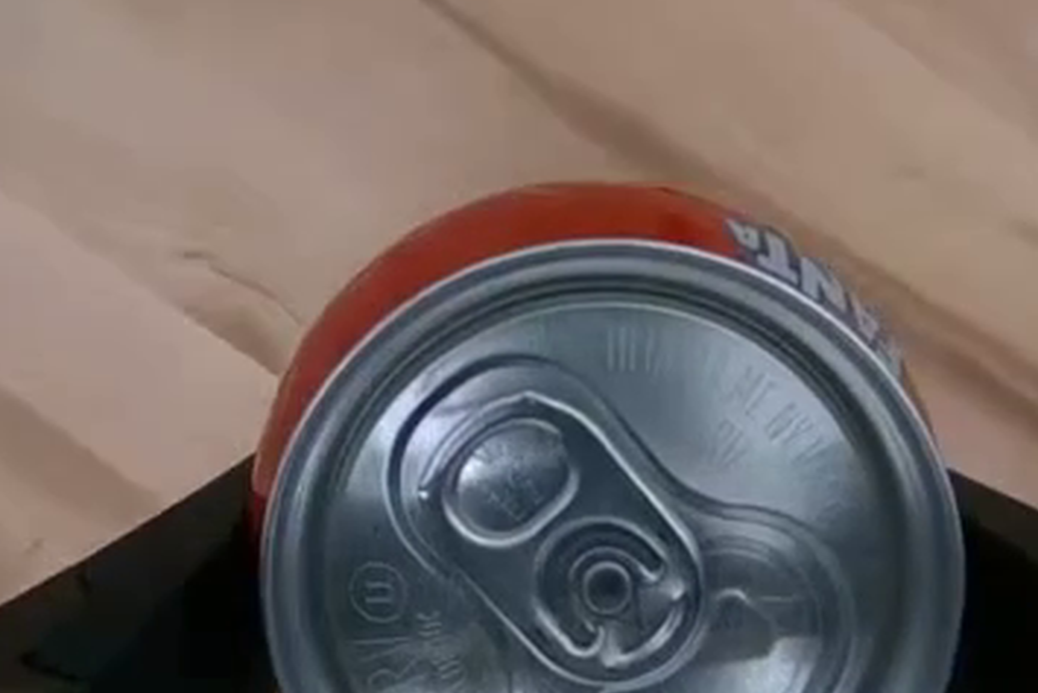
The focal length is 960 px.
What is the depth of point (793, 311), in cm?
7.3
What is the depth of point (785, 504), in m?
0.075
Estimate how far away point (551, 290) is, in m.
0.073
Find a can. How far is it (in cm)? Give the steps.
Position in the image: (606, 495)
Edge pixels: (261, 514), (954, 509)
Size in pixels = sqrt((954 - 261)^2 + (514 - 509)^2) = 693 px
Real size: about 5.5 cm
Depth = focal length * real size / size in pixels = 960 * 5.5 / 693 = 7.6 cm
